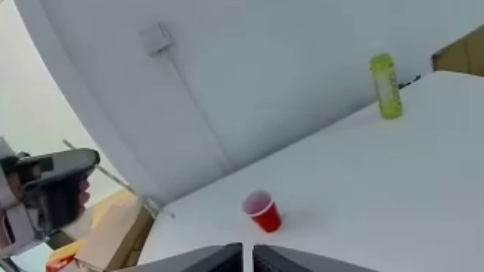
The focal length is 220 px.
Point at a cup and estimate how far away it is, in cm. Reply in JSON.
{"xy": [261, 213], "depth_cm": 41.5}
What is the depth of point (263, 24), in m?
0.687
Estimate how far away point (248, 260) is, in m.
0.413
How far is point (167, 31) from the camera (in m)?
0.633
